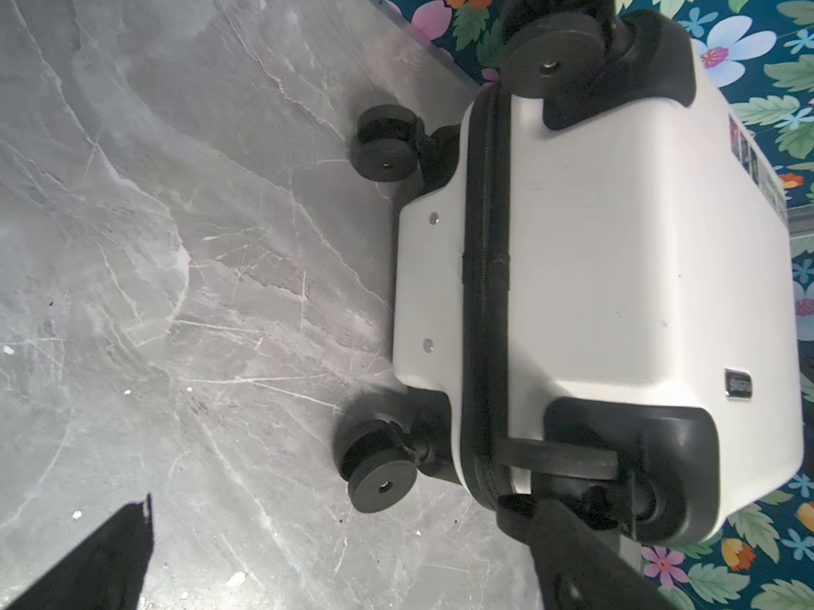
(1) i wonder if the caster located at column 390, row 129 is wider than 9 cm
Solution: no
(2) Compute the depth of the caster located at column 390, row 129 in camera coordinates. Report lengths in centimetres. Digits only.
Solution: 36.5
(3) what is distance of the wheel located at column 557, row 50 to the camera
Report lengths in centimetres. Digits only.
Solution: 22.9
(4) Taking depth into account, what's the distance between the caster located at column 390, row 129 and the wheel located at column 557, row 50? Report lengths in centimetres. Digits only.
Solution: 15.9
